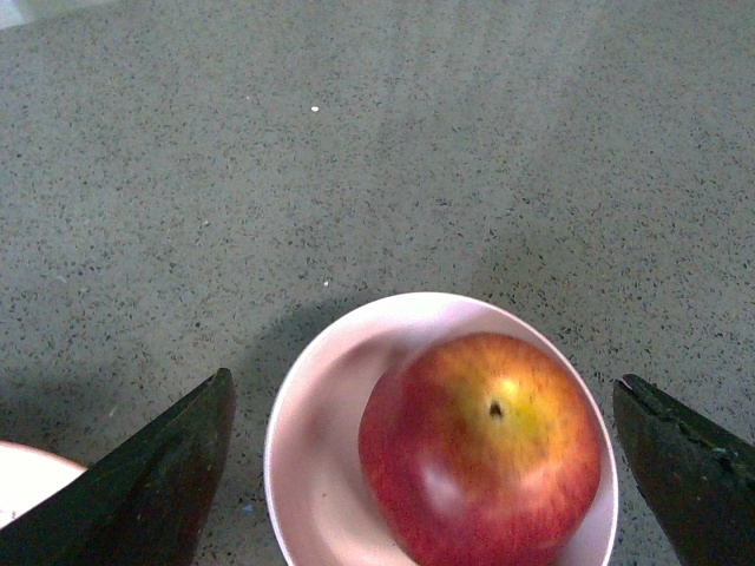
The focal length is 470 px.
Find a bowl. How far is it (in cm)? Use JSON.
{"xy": [326, 519], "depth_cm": 16.8}
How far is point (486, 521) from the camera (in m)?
0.12
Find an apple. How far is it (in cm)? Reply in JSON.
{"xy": [480, 453], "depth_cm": 12.4}
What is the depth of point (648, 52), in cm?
37.1
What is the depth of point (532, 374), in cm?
13.9
